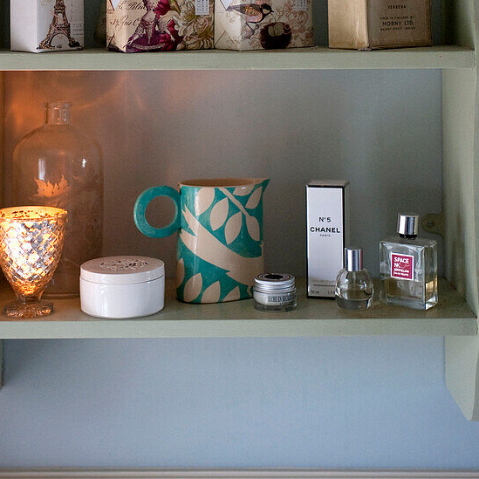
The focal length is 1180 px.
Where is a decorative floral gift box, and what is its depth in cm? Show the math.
Location: (159, 19)
Opposite edges: (106, 22), (213, 17)
Apparent size = √((213 − 106)² + (22 − 17)²) = 107 px
Real size ≈ 11.3 cm
Depth = focal length × real size ÷ apparent size = 1180 × 11.3 ÷ 107 = 124.6 cm
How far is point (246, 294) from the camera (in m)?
1.31
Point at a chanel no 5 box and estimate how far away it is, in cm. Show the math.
Location: (326, 234)
Opposite edges: (321, 295), (329, 180)
Apparent size = √((329 − 321)² + (295 − 180)²) = 115 px
Real size ≈ 12.8 cm
Depth = focal length × real size ÷ apparent size = 1180 × 12.8 ÷ 115 = 131.3 cm
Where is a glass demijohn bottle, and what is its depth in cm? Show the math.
Location: (65, 188)
Opposite edges: (47, 104), (78, 294)
Apparent size = √((78 − 47)² + (294 − 104)²) = 193 px
Real size ≈ 21.8 cm
Depth = focal length × real size ÷ apparent size = 1180 × 21.8 ÷ 193 = 133.3 cm
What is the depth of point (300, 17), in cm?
127.3
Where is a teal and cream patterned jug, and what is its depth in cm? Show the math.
Location: (213, 236)
Opposite edges: (195, 180), (233, 298)
Apparent size = √((233 − 195)² + (298 − 180)²) = 124 px
Real size ≈ 13.8 cm
Depth = focal length × real size ÷ apparent size = 1180 × 13.8 ÷ 124 = 131.3 cm
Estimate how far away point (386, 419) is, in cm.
142.0
